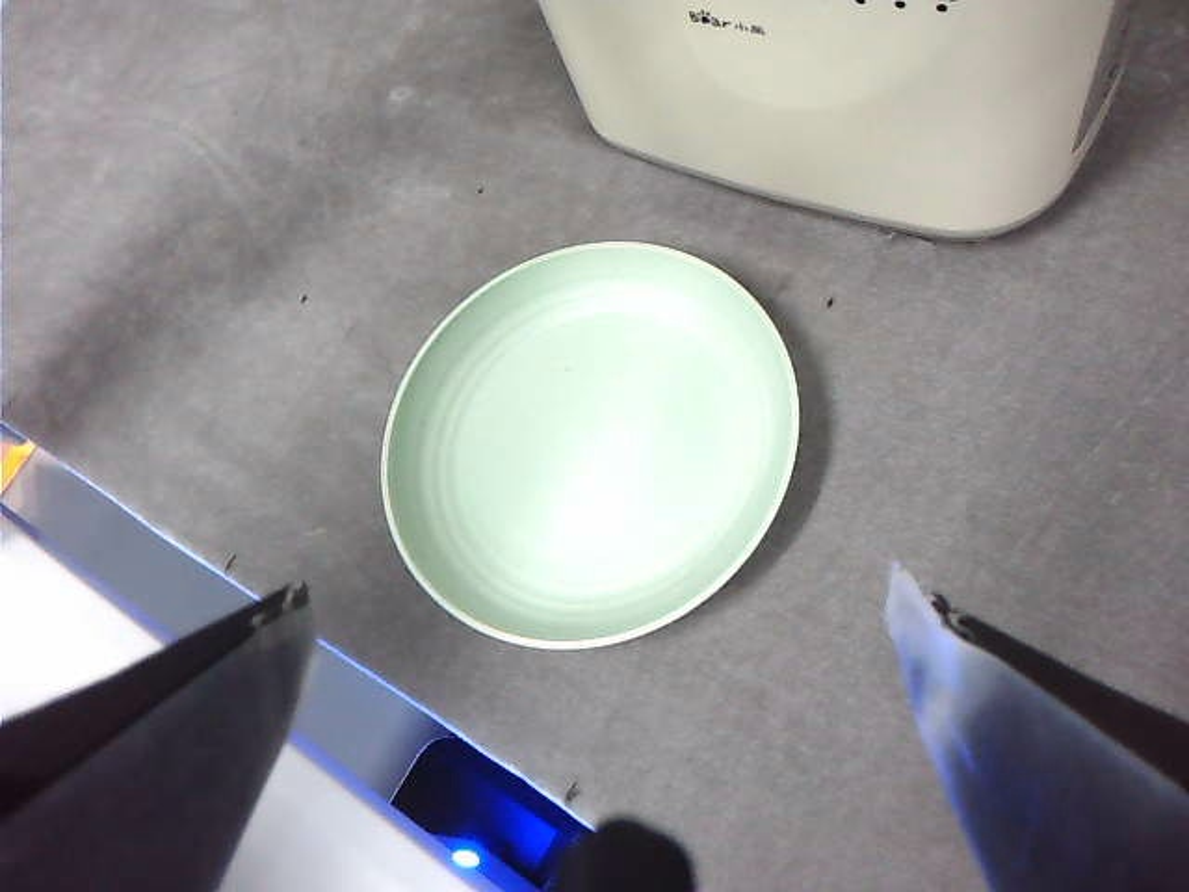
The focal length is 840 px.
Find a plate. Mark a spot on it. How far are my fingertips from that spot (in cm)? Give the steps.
Where the fingertips would meet: at (608, 605), depth: about 13.4 cm
Plate: at (591, 445), depth: about 39.5 cm
Forward = object depth - fingertip depth = 39.5 - 13.4 = 26.1 cm
Right of the fingertips: about -0.8 cm
Down from the fingertips: about -2.5 cm
Total distance = sqrt(forward^2 + right^2 + down^2) = sqrt(26.1^2 + (-0.8)^2 + (-2.5)^2) = 26.2 cm
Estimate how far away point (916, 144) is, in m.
0.329
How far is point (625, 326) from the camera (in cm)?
40.8
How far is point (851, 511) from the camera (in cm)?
35.7
